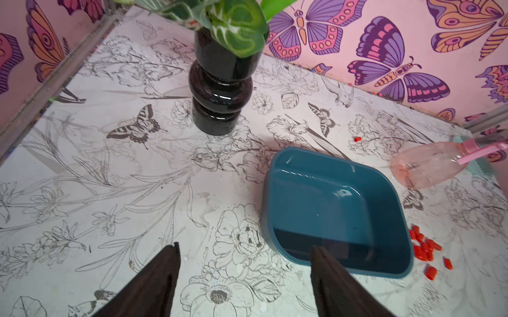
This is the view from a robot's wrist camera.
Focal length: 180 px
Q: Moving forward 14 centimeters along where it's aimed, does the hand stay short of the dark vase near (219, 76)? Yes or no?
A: yes
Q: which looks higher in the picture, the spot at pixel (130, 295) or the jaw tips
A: the jaw tips
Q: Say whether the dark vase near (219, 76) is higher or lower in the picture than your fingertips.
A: higher
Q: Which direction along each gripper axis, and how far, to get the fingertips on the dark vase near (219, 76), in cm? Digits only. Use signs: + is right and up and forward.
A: -3.3, 6.9, 18.9
